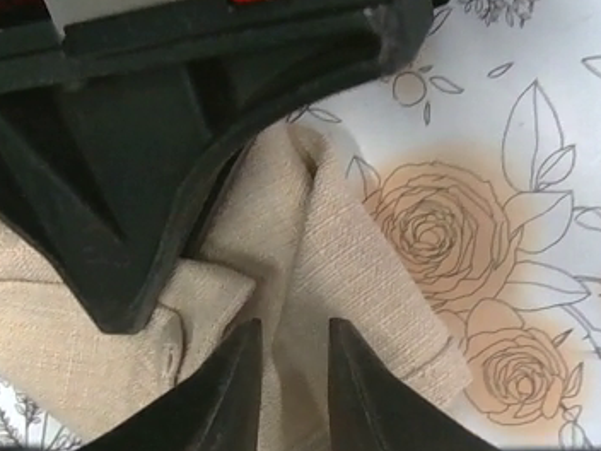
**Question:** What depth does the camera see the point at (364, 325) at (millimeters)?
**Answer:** 157

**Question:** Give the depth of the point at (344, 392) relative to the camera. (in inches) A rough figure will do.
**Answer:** 5

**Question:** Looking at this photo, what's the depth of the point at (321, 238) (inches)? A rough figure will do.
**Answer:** 6

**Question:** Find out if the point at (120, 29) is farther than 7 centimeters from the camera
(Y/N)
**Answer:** Y

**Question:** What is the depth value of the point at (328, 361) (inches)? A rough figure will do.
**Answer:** 6

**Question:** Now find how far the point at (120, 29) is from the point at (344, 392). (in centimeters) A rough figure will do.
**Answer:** 7

